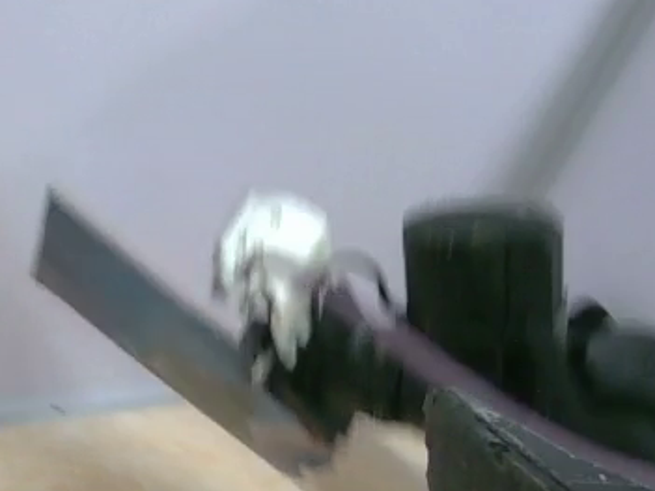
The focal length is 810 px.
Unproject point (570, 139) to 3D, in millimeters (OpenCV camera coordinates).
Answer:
(282, -125, 1034)

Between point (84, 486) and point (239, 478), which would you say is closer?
point (84, 486)

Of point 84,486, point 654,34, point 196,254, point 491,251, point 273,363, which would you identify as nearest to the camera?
point 491,251

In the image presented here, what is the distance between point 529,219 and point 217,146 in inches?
18.35

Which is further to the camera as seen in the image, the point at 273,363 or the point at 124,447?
the point at 124,447

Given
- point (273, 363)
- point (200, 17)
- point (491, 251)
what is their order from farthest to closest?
1. point (200, 17)
2. point (273, 363)
3. point (491, 251)

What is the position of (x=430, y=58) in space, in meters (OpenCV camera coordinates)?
(0.100, -0.190, 0.873)

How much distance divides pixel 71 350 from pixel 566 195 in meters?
0.622

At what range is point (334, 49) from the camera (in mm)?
799

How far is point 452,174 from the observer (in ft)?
3.294

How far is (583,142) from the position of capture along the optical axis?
102.7 cm

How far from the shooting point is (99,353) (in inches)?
34.42

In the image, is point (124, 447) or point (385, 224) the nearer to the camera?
point (124, 447)

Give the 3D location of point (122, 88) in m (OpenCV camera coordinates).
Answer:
(-0.181, -0.137, 0.698)

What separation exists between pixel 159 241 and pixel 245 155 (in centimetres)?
12.5

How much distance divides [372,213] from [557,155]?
245 millimetres

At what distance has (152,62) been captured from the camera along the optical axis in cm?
70.0

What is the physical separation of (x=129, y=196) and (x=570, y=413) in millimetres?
512

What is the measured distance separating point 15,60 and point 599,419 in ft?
1.656

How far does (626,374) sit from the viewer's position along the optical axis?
377mm

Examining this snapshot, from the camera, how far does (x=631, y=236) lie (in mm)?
978

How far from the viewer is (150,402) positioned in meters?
0.938

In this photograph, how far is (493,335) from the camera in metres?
0.387
